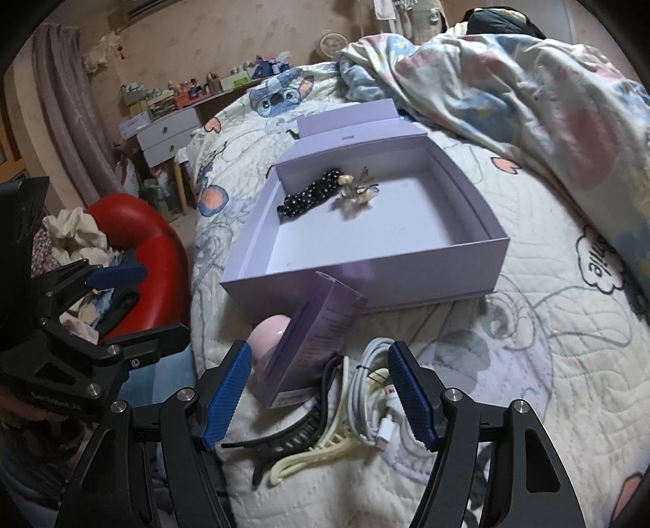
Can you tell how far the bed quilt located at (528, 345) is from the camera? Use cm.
14.9
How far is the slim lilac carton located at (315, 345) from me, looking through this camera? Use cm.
14.7
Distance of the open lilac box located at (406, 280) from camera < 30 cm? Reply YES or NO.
YES
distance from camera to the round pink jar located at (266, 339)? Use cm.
16.4
